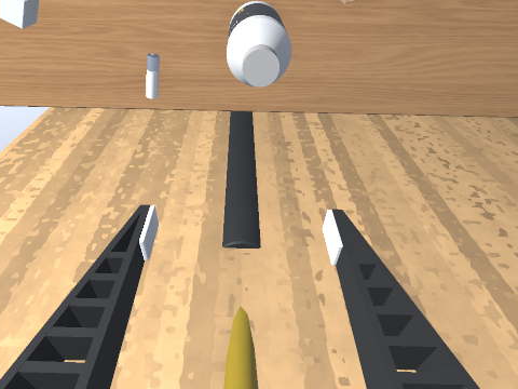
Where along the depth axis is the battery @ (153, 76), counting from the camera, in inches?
14.2
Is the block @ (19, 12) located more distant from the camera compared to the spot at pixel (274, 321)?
no
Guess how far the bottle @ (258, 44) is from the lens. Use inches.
10.1
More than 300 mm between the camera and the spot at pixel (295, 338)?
yes
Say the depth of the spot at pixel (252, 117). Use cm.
94.7
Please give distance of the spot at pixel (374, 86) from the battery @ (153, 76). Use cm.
26.7
